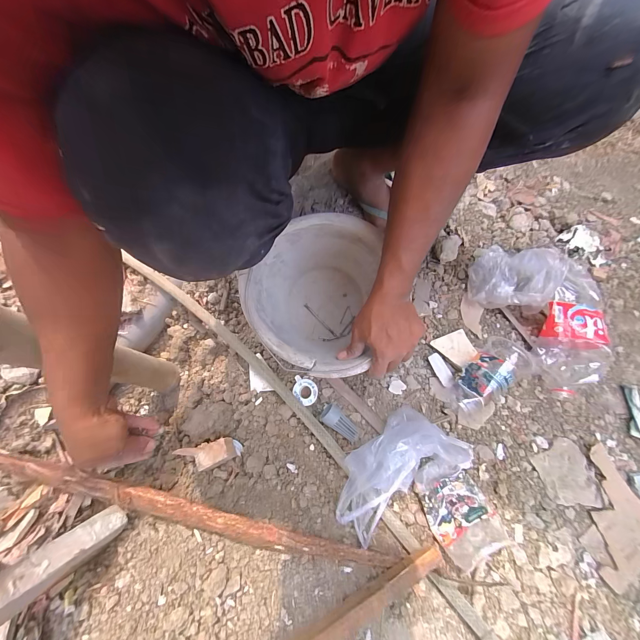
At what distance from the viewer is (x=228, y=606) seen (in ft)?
1.333

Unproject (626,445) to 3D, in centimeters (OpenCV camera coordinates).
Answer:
(55.2, 22.6, 50.0)

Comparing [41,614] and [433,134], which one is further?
[41,614]

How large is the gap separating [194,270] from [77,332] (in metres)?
0.231

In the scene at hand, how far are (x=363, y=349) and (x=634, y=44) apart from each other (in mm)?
413

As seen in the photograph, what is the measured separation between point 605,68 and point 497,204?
49.4 centimetres

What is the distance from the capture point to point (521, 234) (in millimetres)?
675

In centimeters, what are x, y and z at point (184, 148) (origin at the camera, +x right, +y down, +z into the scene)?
(-7.5, -9.5, 15.3)

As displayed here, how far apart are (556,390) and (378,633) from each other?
0.486 metres

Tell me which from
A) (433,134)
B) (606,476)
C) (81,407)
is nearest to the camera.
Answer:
(433,134)

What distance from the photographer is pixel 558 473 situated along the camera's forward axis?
498mm

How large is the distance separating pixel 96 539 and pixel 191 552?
0.440ft

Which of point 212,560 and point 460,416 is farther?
point 460,416

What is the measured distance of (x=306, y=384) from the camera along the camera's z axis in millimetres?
561

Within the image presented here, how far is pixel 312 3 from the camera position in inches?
7.66

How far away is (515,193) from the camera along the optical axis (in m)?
0.732

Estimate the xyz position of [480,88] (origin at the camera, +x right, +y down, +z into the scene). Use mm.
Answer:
(149, -215, 259)

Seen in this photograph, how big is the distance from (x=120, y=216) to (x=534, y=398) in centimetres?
69.2

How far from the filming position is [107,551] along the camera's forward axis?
40.6 cm

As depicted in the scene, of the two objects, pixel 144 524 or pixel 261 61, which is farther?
pixel 144 524

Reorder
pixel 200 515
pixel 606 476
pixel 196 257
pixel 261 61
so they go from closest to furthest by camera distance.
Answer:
pixel 196 257 → pixel 261 61 → pixel 200 515 → pixel 606 476

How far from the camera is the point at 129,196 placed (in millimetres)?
160

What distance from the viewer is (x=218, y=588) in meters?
0.408
